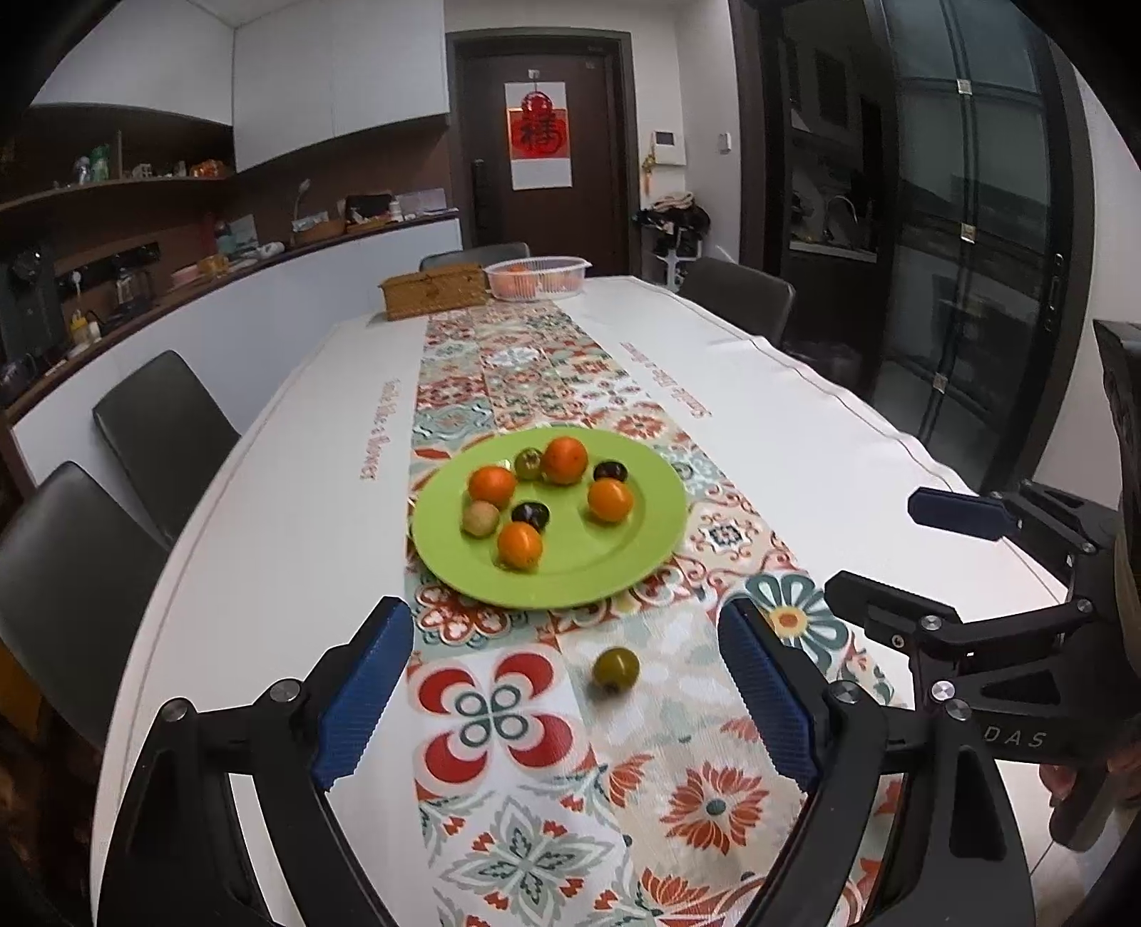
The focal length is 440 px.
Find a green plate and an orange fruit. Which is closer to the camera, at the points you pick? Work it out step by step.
Green plate: pixel (592, 561), depth ≈ 30.8 cm
Orange fruit: pixel (489, 484), depth ≈ 34.1 cm
Depths: 30.8 < 34.1
Closer: green plate
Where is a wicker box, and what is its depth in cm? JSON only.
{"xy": [461, 284], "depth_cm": 95.9}
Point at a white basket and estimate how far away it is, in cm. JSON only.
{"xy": [525, 278], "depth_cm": 93.5}
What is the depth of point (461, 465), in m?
0.393
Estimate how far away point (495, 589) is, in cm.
27.8
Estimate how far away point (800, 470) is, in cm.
39.1
